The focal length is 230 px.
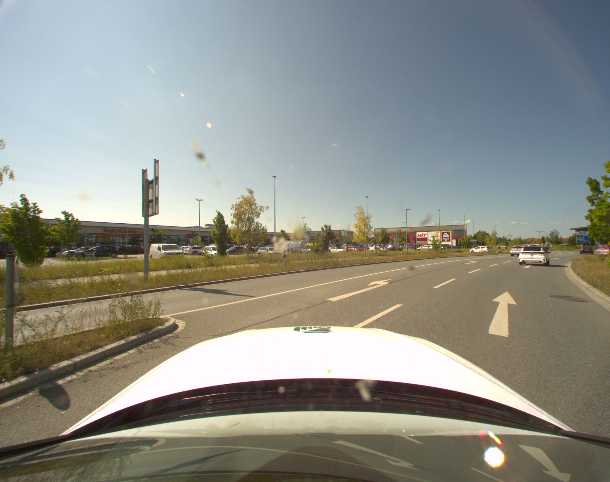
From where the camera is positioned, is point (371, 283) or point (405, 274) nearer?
point (371, 283)

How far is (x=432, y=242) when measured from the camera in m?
42.8

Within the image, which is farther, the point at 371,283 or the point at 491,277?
the point at 491,277

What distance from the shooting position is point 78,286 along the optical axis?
743cm

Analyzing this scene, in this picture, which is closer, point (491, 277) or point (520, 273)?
point (491, 277)

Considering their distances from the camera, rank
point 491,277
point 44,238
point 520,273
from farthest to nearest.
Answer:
1. point 44,238
2. point 520,273
3. point 491,277

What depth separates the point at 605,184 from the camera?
1148 centimetres

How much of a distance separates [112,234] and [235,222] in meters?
47.9

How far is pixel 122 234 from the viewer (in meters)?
51.5

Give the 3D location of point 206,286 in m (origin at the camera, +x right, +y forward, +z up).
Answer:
(-3.91, 8.67, -1.75)

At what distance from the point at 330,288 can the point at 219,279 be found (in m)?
5.00

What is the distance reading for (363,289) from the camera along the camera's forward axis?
738 centimetres

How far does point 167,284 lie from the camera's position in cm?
847

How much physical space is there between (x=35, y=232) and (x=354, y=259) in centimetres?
2186

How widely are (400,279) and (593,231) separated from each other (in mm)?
22744

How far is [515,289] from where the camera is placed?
7526mm

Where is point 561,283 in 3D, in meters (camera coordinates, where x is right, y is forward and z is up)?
(9.68, 8.75, -1.66)

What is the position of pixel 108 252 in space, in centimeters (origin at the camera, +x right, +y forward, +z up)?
(-2692, 3062, -171)

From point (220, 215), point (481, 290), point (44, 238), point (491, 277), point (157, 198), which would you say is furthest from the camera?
point (220, 215)

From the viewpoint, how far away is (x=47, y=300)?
6383 millimetres

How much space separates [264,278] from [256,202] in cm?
1093

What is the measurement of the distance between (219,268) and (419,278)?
9840mm

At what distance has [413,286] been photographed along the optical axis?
8.03m
